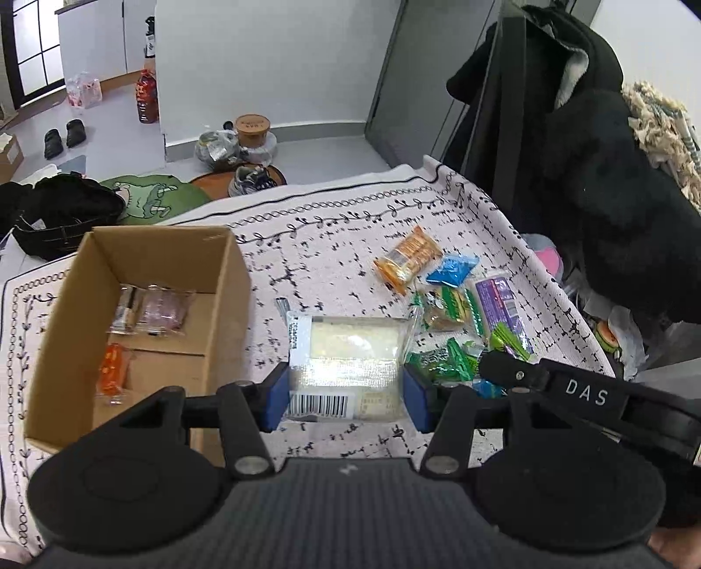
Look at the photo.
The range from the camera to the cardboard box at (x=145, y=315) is 26.5 centimetres.
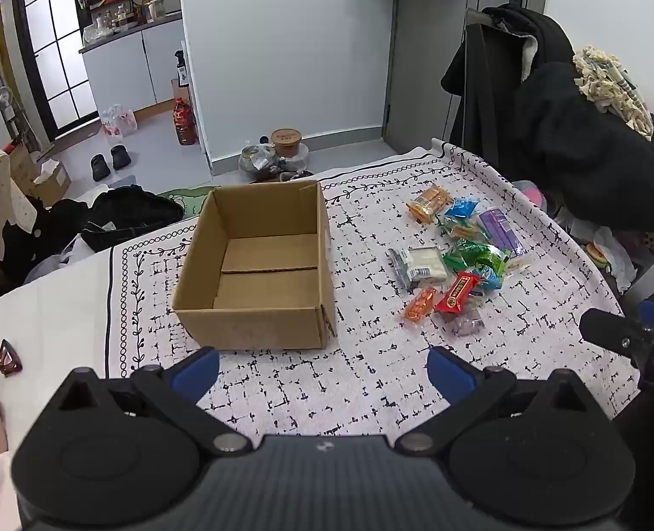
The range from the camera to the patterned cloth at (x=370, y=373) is 33.6 centimetres.
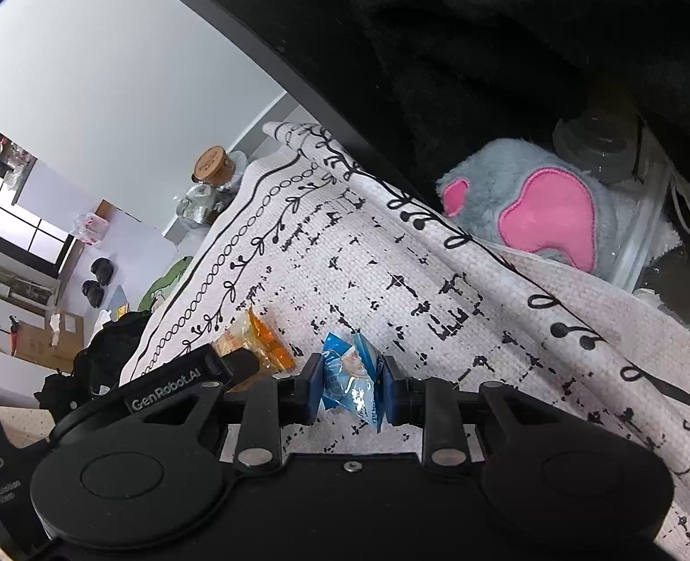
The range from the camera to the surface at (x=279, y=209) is 25.2 centimetres.
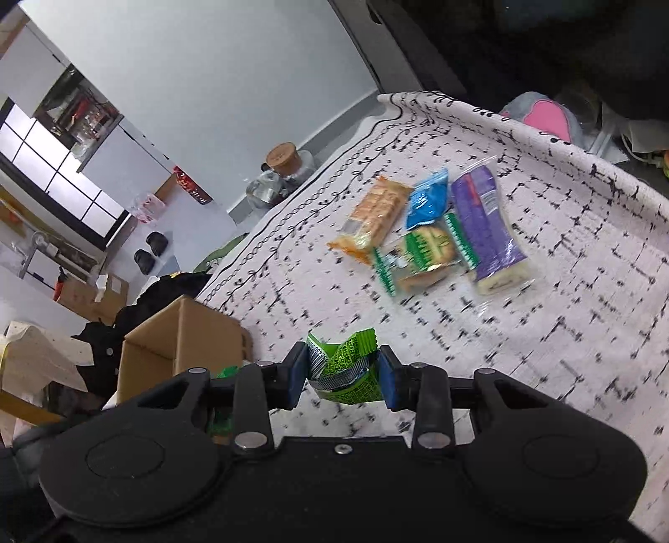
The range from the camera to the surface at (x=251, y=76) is 101.8 centimetres.
